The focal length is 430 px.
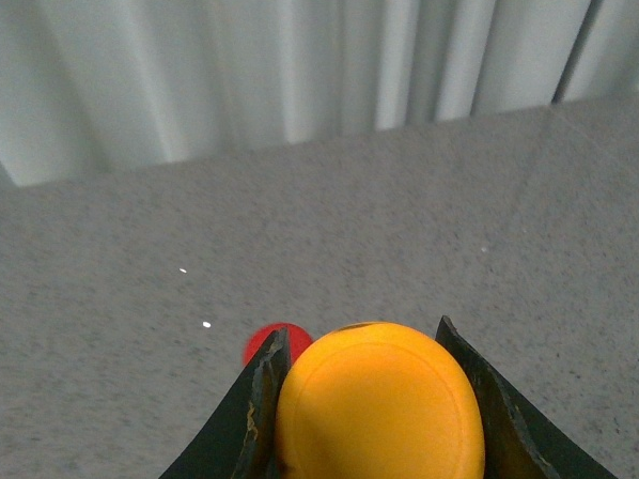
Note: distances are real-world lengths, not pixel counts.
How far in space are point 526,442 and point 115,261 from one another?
1.235 ft

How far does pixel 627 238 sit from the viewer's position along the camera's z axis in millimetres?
388

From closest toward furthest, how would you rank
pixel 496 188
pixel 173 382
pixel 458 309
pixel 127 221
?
pixel 173 382 < pixel 458 309 < pixel 127 221 < pixel 496 188

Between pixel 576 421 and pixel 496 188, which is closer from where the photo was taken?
pixel 576 421

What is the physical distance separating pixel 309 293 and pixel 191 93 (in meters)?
0.253

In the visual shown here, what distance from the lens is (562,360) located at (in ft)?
0.980

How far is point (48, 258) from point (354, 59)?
0.373 meters

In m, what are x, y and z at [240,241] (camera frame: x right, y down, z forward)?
(-0.072, 0.002, 0.392)

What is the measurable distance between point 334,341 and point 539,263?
0.340 metres

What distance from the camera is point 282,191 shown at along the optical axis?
0.447m

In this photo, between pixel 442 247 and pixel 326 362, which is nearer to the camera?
pixel 326 362

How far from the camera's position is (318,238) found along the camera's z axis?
392mm

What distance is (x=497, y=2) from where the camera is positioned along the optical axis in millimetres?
472

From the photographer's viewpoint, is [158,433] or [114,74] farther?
[114,74]

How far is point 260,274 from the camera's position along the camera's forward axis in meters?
0.361

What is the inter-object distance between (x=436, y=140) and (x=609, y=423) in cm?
34.9

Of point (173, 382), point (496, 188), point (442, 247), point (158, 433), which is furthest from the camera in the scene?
point (496, 188)

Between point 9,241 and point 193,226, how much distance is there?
6.80 inches

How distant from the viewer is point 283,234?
1.303 feet

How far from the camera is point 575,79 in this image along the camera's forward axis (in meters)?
0.560

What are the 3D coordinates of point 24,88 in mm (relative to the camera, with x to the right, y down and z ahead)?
(-284, -145, 407)

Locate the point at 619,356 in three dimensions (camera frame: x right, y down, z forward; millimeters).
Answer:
(214, 84, 301)

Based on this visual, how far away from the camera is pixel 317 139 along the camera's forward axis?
0.521m
